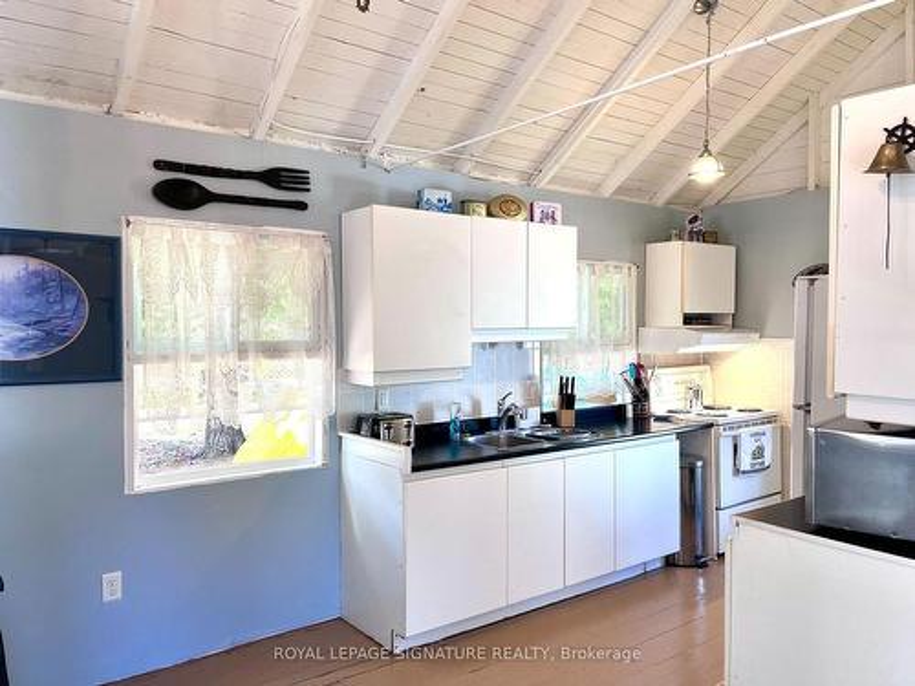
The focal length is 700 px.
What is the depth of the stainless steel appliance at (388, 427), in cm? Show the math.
Edges: (355, 421), (414, 430)
Physical span ≈ 29.6 cm
Span in the image = √((414 - 355)² + (430 - 421)²) = 60 px
Depth = focal length × physical span / span in the image = 700 × 29.6 / 60 = 345.3 cm
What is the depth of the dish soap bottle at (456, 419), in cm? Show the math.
Edges: (455, 402), (455, 441)
Physical span ≈ 22.3 cm
Span in the image = 441 - 402 = 39 px
Depth = focal length × physical span / span in the image = 700 × 22.3 / 39 = 400.3 cm
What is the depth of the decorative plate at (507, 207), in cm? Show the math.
Edges: (487, 205), (528, 209)
Physical span ≈ 23.1 cm
Span in the image = √((528 - 487)² + (209 - 205)²) = 41 px
Depth = focal length × physical span / span in the image = 700 × 23.1 / 41 = 394.4 cm
